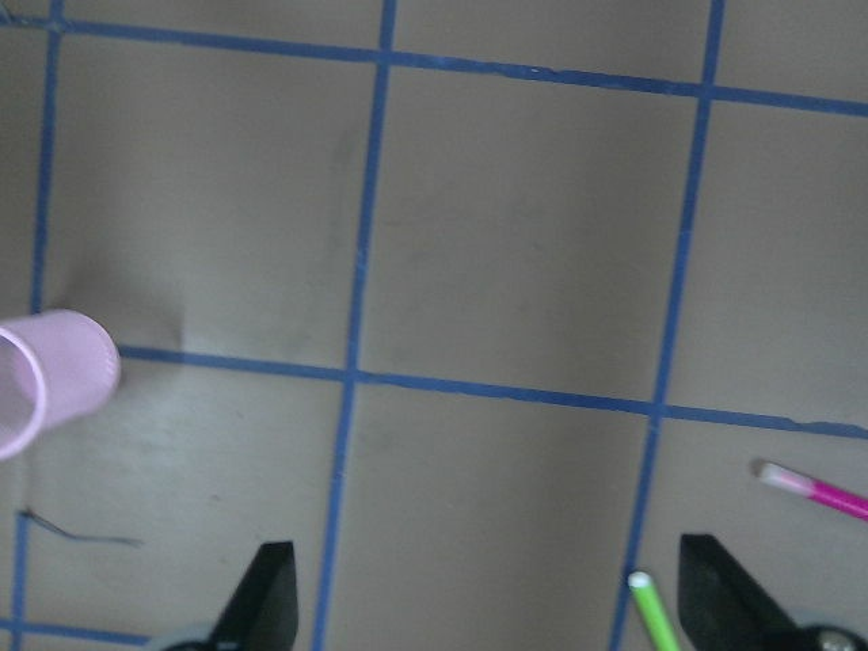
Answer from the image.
Q: A graduated filter darkens the photo progressively toward its bottom edge. Which of the cup seen at column 58, row 356 or the pink pen seen at column 818, row 491 gets darkened more? Format: JSON
A: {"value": "the pink pen"}
Q: If I drag the cup seen at column 58, row 356 straight toward the pink pen seen at column 818, row 491, which way does it move in the image, right or left? Format: JSON
A: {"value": "right"}
Q: If a finger tracing straight across the picture must touch the pink pen seen at column 818, row 491 before the cup seen at column 58, row 356, does it start from the right or left? Format: JSON
A: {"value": "right"}
